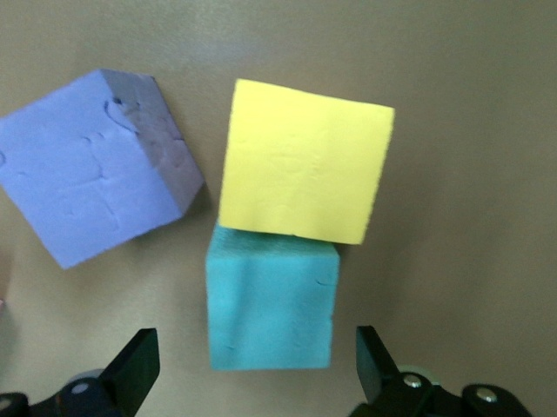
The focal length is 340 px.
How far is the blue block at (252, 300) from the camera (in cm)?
14.6
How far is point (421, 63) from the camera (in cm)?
17.8
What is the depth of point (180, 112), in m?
0.180
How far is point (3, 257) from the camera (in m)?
0.201
